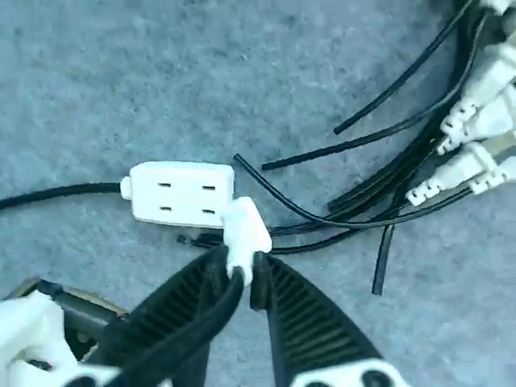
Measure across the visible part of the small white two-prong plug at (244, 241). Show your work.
Real span ≈ 1.8 cm
Opposite edges: (224, 243), (271, 239)
Apparent span = √((271 − 224)² + (243 − 239)²) = 47 px
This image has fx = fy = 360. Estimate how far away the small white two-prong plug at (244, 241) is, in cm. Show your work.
Depth = focal length × real span / apparent span = 360 × 1.8 / 47 = 13.8 cm
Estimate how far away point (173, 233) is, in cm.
20.1
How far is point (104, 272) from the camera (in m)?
0.21
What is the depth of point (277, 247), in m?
0.19
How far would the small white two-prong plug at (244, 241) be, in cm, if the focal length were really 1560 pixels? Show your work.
Depth = focal length × real span / apparent span = 1560 × 1.8 / 47 = 59.7 cm
